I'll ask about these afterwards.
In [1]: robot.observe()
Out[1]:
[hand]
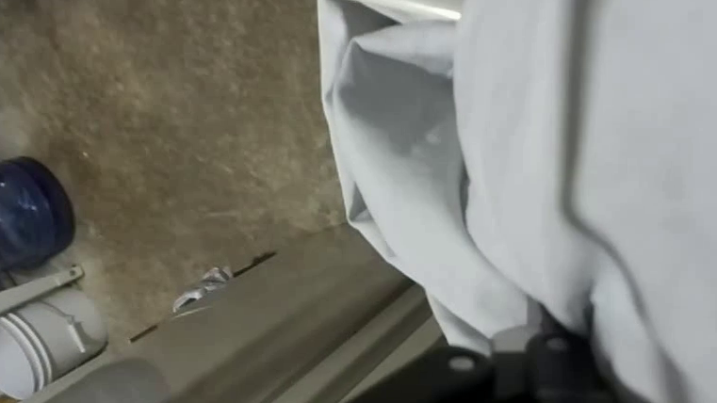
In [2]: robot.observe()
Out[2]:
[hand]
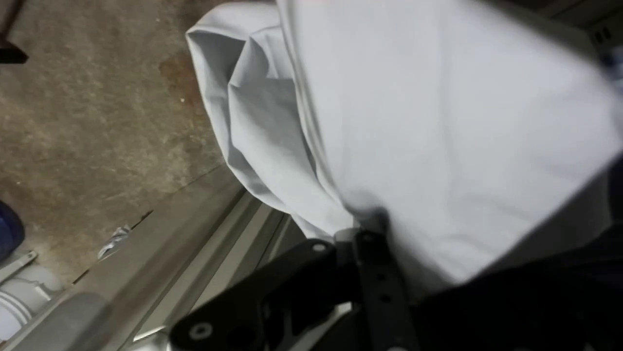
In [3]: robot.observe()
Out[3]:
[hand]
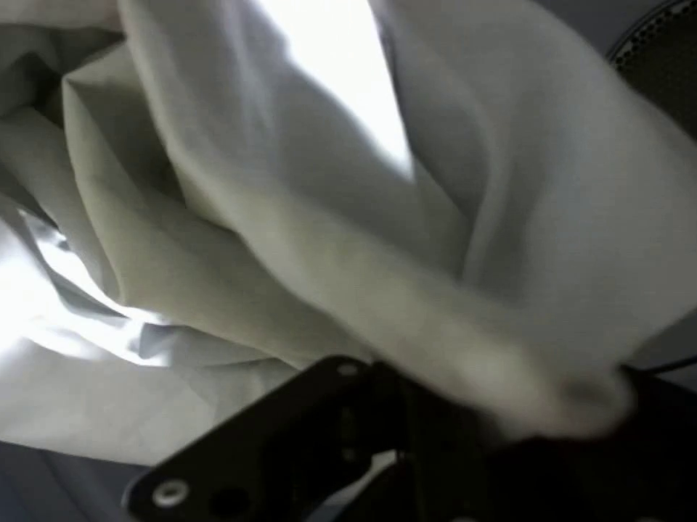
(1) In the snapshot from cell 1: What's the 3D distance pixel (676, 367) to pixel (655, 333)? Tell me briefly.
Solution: About 6mm apart.
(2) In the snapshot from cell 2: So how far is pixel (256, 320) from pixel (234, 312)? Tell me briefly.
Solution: Close to 6mm.
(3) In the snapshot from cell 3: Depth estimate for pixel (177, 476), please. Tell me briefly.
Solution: Maybe 86mm.
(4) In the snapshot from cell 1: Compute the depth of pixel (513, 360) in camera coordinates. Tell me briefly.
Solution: It's roughly 121mm from the lens.
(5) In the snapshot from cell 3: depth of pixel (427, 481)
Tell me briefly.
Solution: Its depth is about 77mm.
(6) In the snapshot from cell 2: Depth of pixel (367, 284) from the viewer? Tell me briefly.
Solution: Approximately 94mm.
